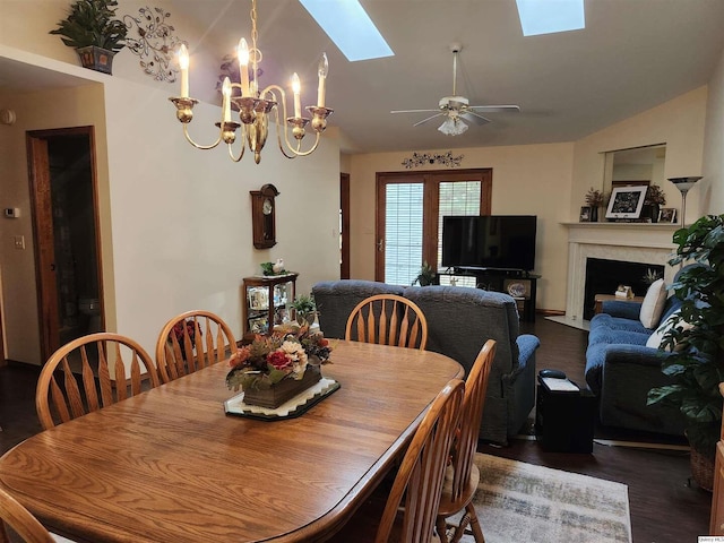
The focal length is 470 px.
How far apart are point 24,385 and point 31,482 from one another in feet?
10.8

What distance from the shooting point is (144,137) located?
12.6 ft

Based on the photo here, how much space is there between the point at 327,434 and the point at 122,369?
91 centimetres

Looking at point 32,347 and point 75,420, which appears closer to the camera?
point 75,420

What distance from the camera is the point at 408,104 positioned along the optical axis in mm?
5758

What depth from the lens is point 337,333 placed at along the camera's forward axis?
3311mm

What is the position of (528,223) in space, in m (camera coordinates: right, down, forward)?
(2.30, -0.66, 6.50)

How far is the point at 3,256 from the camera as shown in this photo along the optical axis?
4219mm

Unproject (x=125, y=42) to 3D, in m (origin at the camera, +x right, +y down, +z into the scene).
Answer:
(-1.97, -1.90, 3.90)

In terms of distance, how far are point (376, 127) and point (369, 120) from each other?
24 cm

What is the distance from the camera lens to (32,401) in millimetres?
3533

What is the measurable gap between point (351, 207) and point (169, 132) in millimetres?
4219

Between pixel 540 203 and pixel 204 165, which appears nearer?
pixel 204 165

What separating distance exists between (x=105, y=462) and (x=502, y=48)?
4.49 meters

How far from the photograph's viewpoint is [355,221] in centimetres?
801

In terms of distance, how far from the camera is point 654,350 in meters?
2.92

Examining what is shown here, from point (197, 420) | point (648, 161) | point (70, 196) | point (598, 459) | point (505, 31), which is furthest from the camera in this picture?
point (648, 161)

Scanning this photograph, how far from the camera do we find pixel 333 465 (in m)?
1.25

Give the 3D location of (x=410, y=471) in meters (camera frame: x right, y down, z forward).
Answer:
(0.11, 0.45, 1.05)

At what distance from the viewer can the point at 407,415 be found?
1566 millimetres

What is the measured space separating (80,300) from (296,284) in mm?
2361

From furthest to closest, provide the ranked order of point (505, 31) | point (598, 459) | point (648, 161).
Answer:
point (648, 161)
point (505, 31)
point (598, 459)

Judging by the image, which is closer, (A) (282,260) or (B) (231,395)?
(B) (231,395)
